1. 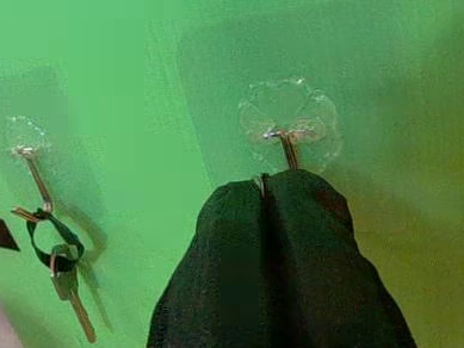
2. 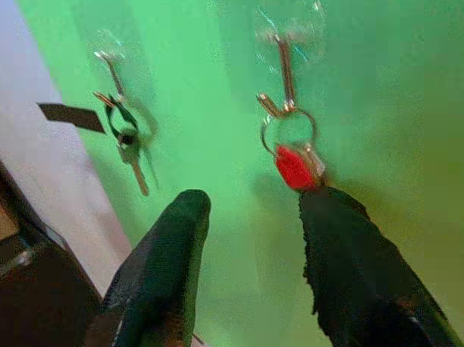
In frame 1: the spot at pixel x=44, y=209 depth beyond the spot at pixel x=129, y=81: 1.8 in
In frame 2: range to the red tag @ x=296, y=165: 4.3 in
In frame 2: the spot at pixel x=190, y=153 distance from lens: 6.1 in
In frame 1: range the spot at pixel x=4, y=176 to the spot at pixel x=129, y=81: 3.6 in
